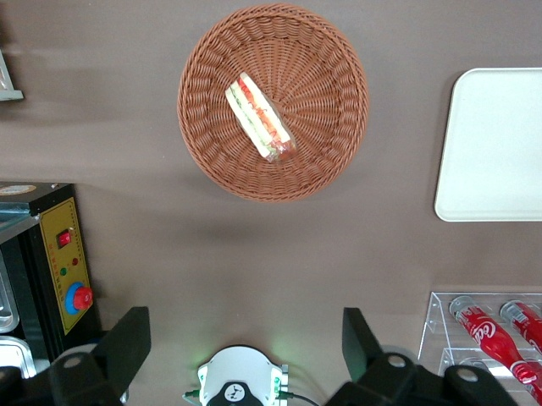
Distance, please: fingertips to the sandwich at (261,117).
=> 35.7 centimetres
